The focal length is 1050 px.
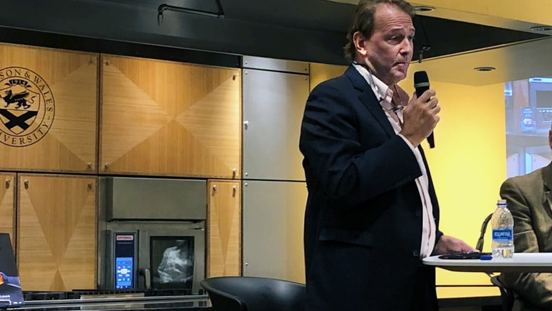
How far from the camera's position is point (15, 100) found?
6213 millimetres

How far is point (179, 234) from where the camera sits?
6.65m

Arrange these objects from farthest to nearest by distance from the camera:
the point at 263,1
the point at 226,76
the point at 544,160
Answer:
the point at 544,160 > the point at 226,76 > the point at 263,1

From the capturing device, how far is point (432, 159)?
6.79 metres

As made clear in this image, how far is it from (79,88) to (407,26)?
156 inches

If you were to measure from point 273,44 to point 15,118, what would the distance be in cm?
155

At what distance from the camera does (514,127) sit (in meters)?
8.68

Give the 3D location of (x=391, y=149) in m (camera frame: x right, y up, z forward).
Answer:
(0.28, 0.02, 2.51)

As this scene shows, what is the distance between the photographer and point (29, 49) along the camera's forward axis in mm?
6282

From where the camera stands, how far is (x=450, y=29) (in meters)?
5.67

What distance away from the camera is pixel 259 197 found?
6.90 meters

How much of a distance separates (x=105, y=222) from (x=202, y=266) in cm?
68

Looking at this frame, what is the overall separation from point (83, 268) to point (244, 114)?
1437 millimetres

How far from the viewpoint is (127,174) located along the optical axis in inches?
257

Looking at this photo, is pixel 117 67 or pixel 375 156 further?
pixel 117 67

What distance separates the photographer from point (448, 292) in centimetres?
465

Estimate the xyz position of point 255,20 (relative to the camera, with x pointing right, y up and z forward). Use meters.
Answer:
(-0.12, 0.79, 6.20)

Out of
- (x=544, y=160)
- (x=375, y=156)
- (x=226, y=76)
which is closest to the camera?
(x=375, y=156)

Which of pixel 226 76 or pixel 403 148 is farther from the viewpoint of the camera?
pixel 226 76

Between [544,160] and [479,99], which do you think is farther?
[544,160]

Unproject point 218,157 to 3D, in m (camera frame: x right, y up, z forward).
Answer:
(-0.37, -0.01, 6.83)

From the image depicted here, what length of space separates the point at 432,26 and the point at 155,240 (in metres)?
2.19

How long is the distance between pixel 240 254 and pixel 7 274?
3101mm
